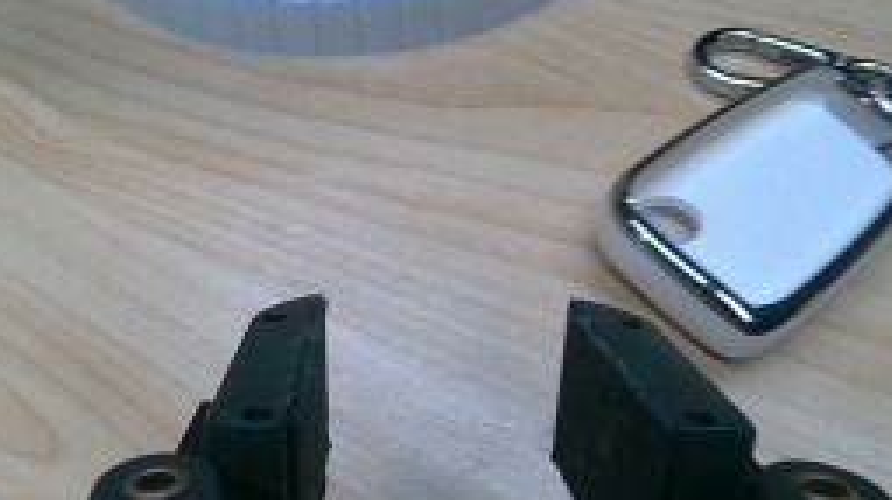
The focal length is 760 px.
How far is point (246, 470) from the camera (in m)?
0.07
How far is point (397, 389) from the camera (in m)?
0.14
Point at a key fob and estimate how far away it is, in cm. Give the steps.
Pixel: (746, 218)
Edge pixels: (691, 129), (842, 280)
Apparent size = √((842 − 691)² + (280 − 129)²) = 214 px
Real size ≈ 4.0 cm
Distance from the camera = focal length × real size / apparent size = 760 × 4.0 / 214 = 14.2 cm
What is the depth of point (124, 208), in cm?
16.3
